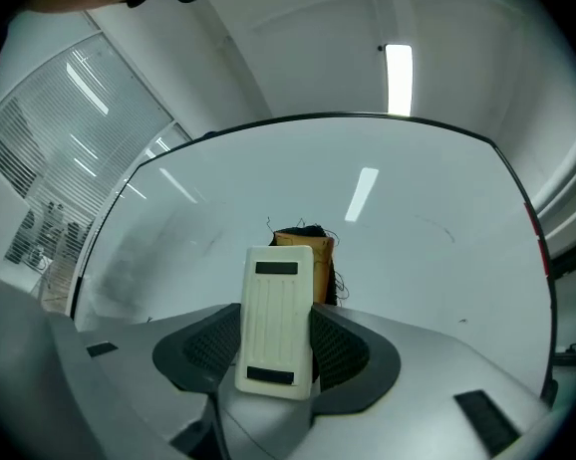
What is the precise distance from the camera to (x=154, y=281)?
16.2 centimetres

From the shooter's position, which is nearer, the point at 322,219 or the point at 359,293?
the point at 359,293

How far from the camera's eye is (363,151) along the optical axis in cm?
17.4

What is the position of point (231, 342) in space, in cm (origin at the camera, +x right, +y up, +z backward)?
(-3.3, -6.8, -7.5)

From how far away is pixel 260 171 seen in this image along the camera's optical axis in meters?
0.20

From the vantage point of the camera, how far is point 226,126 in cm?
145.9

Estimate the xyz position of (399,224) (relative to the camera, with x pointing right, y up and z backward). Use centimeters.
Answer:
(10.2, 0.5, -12.2)

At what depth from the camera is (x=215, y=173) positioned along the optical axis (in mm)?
233

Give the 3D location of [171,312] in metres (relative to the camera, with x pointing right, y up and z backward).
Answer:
(-0.134, -0.097, -0.135)

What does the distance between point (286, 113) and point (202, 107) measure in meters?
1.01

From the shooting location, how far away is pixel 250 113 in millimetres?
1716

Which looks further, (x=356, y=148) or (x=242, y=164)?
(x=242, y=164)

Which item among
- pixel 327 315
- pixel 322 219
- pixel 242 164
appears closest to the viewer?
pixel 327 315

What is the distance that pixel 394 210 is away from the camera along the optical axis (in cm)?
12.9

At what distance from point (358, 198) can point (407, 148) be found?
4.73 inches

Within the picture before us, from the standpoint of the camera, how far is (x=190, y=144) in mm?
359

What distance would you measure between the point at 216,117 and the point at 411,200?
1.92m

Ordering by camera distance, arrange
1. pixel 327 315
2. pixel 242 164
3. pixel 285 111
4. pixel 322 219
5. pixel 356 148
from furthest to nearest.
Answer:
1. pixel 285 111
2. pixel 242 164
3. pixel 356 148
4. pixel 322 219
5. pixel 327 315

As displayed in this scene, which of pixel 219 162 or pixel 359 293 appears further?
pixel 219 162

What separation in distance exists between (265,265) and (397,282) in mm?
103

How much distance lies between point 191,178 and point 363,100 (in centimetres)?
197.1

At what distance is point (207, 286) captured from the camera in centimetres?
14.0

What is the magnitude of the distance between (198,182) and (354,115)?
30.9cm
